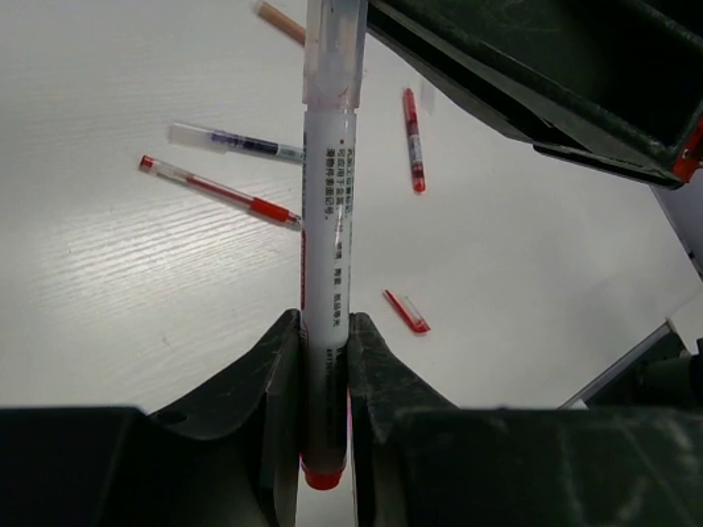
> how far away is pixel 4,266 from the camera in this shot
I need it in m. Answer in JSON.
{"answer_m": 0.302}
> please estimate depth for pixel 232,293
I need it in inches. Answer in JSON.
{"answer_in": 14.4}
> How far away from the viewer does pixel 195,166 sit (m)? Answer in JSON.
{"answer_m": 0.384}
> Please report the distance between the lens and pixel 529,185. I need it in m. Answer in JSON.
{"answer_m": 0.576}
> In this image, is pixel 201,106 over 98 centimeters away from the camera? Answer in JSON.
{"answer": false}
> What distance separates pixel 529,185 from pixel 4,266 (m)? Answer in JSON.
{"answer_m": 0.497}
